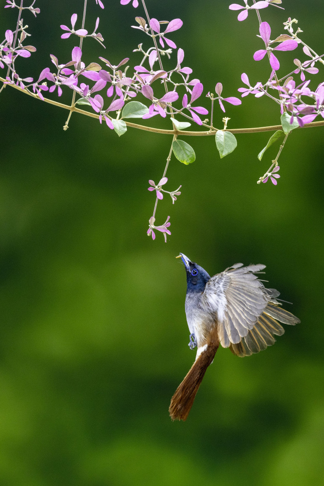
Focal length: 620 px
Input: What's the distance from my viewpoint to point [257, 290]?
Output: 71.0 cm
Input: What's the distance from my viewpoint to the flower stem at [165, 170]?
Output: 63.9 cm
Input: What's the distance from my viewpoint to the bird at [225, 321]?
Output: 77.1 cm
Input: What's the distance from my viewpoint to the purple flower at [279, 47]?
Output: 61.2 cm
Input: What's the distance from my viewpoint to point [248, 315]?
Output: 72.5 cm
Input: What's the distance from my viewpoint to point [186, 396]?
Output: 78.8 cm
